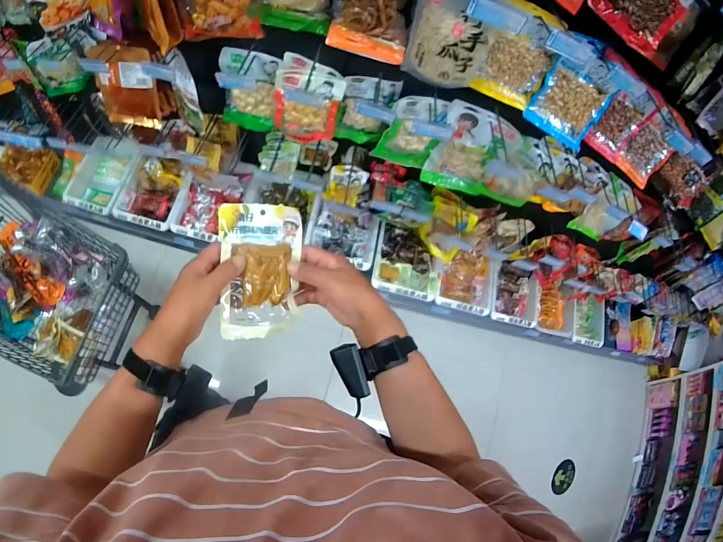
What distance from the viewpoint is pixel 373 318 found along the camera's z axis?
0.442 metres

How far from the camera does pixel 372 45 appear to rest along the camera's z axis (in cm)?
65.4

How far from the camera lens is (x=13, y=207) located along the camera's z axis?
0.777 metres

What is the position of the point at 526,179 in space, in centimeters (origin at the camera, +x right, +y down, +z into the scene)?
(43.8, -21.9, 86.6)

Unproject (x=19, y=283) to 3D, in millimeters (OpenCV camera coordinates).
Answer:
(-933, 56, 698)

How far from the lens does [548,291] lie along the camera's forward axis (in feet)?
5.042

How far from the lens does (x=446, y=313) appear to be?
4.631ft

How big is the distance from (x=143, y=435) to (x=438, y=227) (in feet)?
3.185

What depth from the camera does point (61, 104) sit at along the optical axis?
2.804ft

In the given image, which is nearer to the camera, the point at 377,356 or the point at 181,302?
the point at 181,302

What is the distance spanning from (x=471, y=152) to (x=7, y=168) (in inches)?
70.34

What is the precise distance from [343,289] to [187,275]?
190 millimetres

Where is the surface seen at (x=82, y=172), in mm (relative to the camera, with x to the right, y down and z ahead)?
(-1068, -385, 1101)

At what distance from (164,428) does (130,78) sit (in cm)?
83.0

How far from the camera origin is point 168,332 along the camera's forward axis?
0.357 m

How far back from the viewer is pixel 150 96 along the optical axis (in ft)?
2.516

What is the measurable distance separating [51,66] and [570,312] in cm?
212.2

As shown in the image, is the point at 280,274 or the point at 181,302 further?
the point at 280,274

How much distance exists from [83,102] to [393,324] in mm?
1232

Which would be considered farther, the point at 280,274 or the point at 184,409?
the point at 280,274

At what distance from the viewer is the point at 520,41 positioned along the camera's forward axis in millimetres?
581
